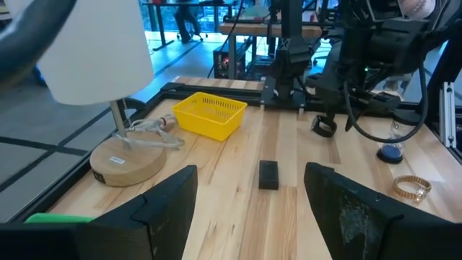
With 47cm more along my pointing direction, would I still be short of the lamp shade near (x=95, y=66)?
no
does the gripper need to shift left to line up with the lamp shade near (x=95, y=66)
yes
